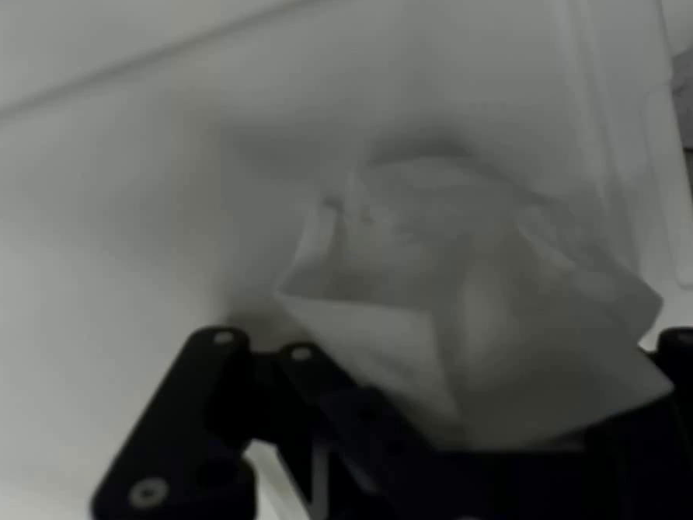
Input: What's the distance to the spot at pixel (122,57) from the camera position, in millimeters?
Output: Approx. 116 millimeters.
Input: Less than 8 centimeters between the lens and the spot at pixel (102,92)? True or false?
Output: False.
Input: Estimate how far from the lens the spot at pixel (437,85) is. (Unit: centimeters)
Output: Approx. 13.7 centimeters.
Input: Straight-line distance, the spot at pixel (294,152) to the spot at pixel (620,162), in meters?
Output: Approx. 0.084 meters.
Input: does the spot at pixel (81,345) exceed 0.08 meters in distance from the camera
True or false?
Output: True.
